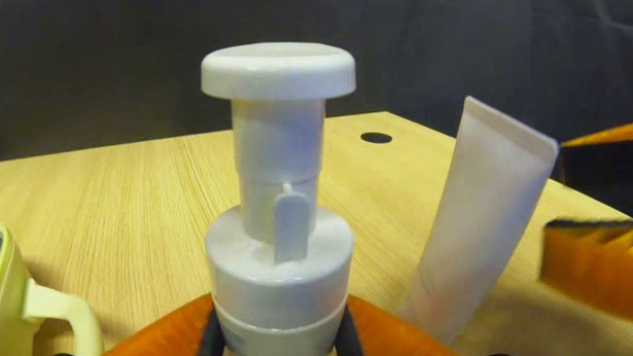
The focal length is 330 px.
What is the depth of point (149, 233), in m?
0.30
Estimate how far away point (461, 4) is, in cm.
61.7
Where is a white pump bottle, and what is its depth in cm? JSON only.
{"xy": [276, 241], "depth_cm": 8.6}
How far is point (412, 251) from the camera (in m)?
0.27
